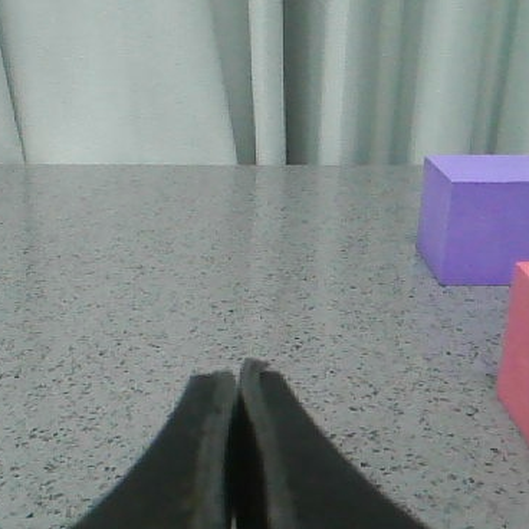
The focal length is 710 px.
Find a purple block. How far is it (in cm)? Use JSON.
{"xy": [493, 209], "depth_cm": 37.6}
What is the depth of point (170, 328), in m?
0.348
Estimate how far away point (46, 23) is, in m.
0.614
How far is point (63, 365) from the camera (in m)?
0.317
